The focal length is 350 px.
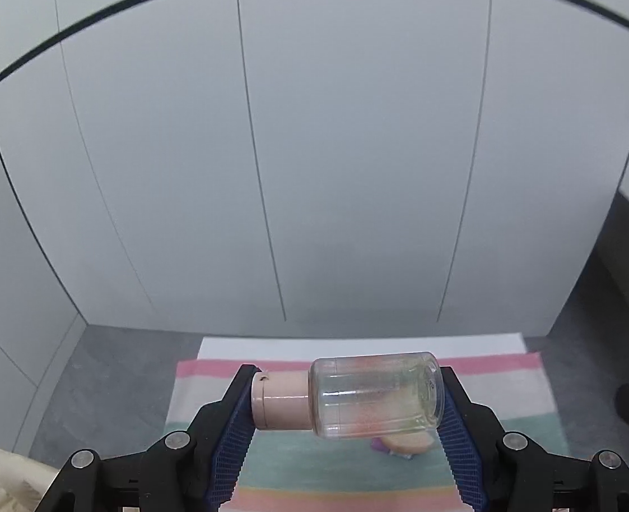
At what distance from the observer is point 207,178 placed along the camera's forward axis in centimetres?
75.1

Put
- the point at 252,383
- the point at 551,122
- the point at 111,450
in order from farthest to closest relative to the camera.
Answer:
the point at 111,450 → the point at 551,122 → the point at 252,383

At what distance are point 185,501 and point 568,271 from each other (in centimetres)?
106.1

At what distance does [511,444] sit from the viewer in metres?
0.064

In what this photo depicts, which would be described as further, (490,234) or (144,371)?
(144,371)

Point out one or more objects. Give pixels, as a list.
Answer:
- clear bottle [374, 393]

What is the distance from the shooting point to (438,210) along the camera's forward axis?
744 millimetres

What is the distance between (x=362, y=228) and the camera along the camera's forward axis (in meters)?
0.800

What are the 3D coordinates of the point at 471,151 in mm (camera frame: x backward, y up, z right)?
(-645, 226, 323)

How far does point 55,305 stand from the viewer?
39.82 inches

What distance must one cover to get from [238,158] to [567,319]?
1.223 metres

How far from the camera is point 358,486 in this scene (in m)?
0.342

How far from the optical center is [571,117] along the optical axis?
1.788 ft

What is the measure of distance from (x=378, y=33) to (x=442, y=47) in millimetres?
119

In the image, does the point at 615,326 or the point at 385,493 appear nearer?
the point at 385,493

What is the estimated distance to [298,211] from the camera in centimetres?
78.6

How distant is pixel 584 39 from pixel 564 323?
98.4 centimetres

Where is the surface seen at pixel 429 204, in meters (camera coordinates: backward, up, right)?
(-0.740, 0.118, 0.256)
